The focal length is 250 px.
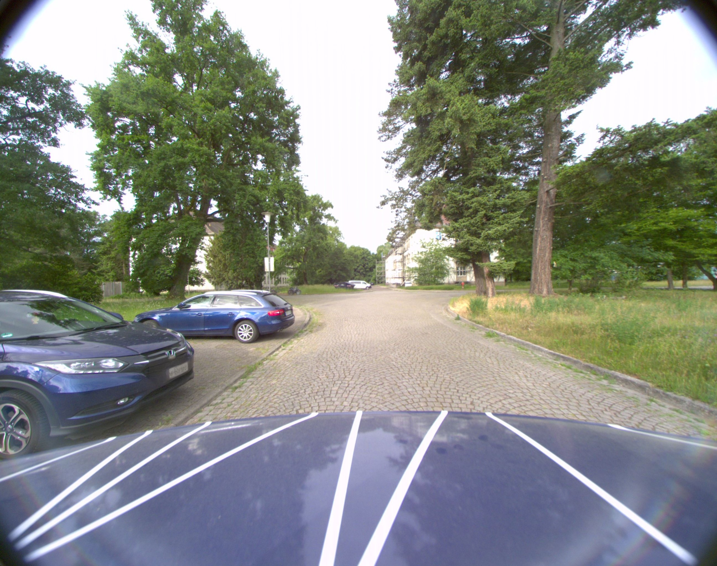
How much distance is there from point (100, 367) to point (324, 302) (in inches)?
737

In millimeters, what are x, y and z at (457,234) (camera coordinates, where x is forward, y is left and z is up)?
(14092, -5469, 2877)

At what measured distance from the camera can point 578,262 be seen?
13453 millimetres

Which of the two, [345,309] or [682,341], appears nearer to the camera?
[682,341]

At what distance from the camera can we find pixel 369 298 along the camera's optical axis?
23714mm

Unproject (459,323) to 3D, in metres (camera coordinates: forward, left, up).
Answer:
(10.19, -4.01, -1.51)

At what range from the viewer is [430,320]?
10.8 m

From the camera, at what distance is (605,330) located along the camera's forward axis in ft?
18.7

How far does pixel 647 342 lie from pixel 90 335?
9444 millimetres

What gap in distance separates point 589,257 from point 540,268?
6.84 ft

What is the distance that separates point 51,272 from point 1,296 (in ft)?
10.5

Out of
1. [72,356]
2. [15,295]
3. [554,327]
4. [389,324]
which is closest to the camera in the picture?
[72,356]

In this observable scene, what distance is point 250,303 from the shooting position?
7.14m

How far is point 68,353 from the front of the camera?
2.80 m

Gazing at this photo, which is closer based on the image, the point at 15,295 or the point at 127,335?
the point at 127,335

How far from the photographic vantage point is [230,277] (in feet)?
130

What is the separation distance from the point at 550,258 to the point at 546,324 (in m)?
8.18

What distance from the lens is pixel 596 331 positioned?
5858 mm

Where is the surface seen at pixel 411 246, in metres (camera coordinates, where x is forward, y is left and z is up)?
(56.19, -11.41, 8.85)

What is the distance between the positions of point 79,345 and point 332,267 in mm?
68558

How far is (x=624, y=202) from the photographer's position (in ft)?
38.8

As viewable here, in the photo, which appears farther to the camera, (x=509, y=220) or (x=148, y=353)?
(x=509, y=220)

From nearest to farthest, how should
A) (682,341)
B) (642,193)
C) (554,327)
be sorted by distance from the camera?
(682,341) → (554,327) → (642,193)
